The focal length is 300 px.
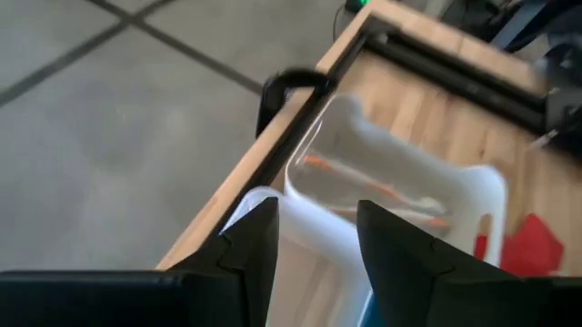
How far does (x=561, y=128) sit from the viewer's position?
17.11 inches

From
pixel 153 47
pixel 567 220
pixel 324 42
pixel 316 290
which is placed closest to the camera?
pixel 316 290

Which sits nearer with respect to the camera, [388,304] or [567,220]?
[388,304]

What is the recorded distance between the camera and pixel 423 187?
339mm

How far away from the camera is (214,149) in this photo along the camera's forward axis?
1.362m

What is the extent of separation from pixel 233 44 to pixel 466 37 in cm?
145.3

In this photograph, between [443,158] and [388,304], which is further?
[443,158]

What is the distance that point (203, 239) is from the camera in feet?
0.958

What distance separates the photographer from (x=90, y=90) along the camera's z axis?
1406 millimetres

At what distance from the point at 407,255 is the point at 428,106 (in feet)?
1.430

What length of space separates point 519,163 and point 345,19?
196.2 cm

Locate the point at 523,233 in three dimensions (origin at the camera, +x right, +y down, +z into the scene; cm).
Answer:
(26.9, 7.9, 34.0)

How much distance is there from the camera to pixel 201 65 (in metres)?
1.618

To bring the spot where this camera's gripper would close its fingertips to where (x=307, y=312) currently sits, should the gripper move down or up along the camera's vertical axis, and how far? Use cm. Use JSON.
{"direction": "down", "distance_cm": 11.8}

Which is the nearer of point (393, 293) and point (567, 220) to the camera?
point (393, 293)

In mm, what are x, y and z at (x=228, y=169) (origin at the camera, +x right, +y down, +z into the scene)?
(-288, 14, 1323)

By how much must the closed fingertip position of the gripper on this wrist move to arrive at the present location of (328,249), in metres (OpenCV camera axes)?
(0.026, 0.064, 0.185)

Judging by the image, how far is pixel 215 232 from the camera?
297 mm

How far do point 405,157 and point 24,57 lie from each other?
1894 millimetres

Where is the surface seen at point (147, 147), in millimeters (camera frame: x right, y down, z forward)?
(-646, -83, 1306)

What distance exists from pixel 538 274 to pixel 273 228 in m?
0.372

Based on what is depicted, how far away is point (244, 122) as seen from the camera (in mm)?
1473

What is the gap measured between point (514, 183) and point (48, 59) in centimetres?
193.8

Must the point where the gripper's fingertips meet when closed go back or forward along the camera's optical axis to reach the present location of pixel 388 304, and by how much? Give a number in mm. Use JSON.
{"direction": "back", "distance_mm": 29}

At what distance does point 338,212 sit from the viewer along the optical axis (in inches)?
12.02

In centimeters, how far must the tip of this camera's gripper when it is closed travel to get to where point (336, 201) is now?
20.5

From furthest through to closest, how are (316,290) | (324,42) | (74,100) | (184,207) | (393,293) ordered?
(324,42) → (74,100) → (184,207) → (316,290) → (393,293)
